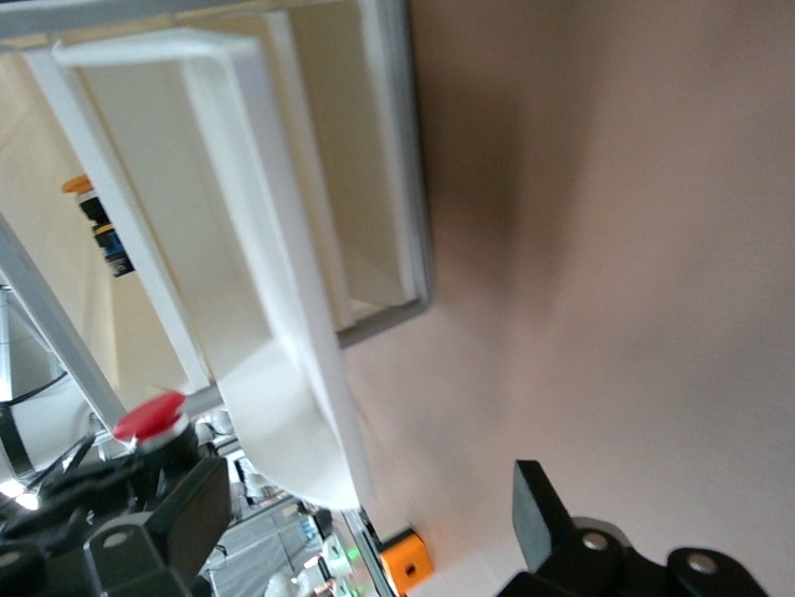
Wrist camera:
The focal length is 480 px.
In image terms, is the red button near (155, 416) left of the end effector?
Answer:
Yep
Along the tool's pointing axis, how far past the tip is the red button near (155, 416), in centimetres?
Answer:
18.0 cm
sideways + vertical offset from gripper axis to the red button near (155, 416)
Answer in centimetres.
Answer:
Left: 16.8 cm / down: 3.5 cm
